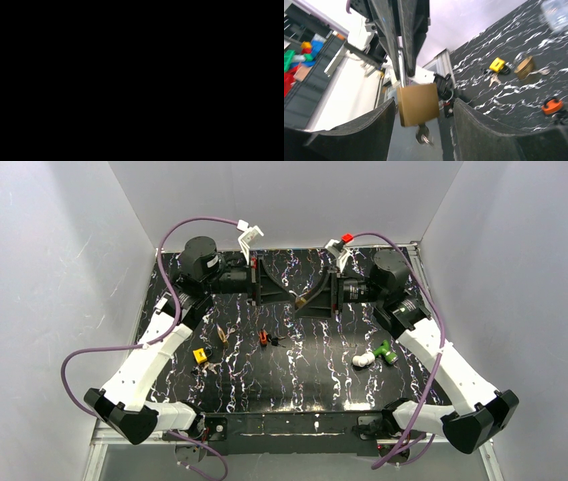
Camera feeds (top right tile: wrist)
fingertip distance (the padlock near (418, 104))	3.4 centimeters
